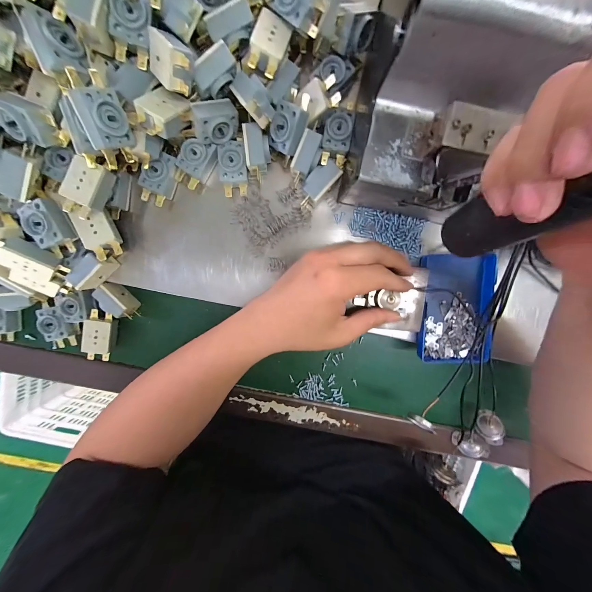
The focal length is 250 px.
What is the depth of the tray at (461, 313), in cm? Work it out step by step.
Opposite edges: (453, 255), (453, 363)
Physical size ≈ 11.3 cm
Size in the image = 363 − 255 = 108 px
Depth = focal length × physical size ÷ size in the image = 250 × 11.3 ÷ 108 = 26.2 cm
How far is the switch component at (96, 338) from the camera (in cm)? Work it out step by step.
Opposite edges: (94, 309), (94, 359)
Physical size ≈ 5.7 cm
Size in the image = 359 − 309 = 50 px
Depth = focal length × physical size ÷ size in the image = 250 × 5.7 ÷ 50 = 28.5 cm
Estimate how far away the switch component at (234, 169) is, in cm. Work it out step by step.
Opposite edges: (234, 140), (241, 196)
Physical size ≈ 5.3 cm
Size in the image = √((241 − 234)² + (196 − 140)²) = 56 px
Depth = focal length × physical size ÷ size in the image = 250 × 5.3 ÷ 56 = 23.7 cm
